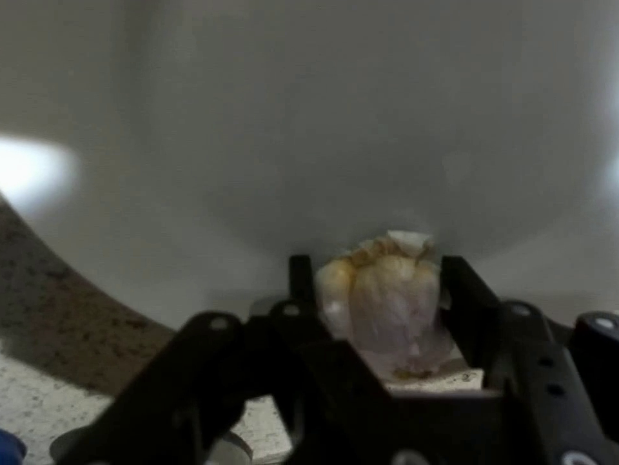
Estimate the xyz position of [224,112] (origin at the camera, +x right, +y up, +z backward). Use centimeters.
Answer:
(-2.2, 3.1, -12.1)

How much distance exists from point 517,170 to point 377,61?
0.191 feet

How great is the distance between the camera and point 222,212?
5.73 inches

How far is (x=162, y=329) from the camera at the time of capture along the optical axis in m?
0.21

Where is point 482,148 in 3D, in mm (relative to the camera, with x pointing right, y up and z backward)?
(49, 24, -137)

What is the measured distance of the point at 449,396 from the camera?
0.320ft

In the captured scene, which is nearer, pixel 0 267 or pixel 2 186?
pixel 2 186

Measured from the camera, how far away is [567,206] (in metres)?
0.16

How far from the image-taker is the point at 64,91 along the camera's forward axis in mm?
102

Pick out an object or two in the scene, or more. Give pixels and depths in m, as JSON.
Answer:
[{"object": "garlic", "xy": [395, 309], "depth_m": 0.145}, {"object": "white plate", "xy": [258, 143], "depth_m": 0.130}]

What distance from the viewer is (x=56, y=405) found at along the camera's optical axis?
25.7 cm

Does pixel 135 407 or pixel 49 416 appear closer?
pixel 135 407

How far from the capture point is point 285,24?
10.7 cm

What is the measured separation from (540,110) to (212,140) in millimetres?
88

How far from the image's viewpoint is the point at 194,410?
0.311ft

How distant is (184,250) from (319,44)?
7.6 cm

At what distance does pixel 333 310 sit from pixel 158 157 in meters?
0.07
